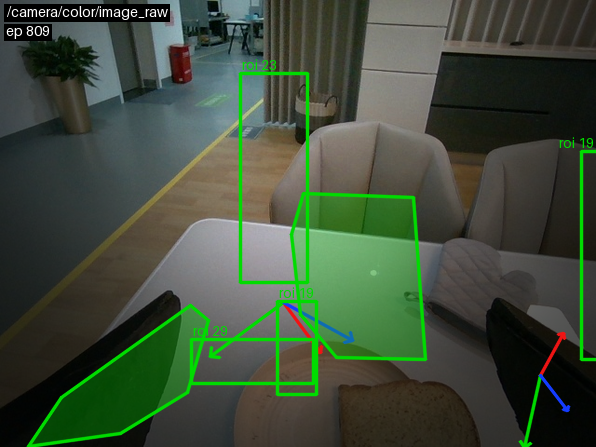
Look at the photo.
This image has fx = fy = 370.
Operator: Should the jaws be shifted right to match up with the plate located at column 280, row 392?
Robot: no
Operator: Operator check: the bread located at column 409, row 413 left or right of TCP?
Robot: right
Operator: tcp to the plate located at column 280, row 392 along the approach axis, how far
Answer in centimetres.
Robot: 21.6
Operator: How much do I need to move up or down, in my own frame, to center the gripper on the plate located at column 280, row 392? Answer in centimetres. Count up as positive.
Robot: -33.2
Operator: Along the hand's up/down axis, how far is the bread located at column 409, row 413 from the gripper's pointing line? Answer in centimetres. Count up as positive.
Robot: -30.4
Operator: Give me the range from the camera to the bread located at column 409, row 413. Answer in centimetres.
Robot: 39.9
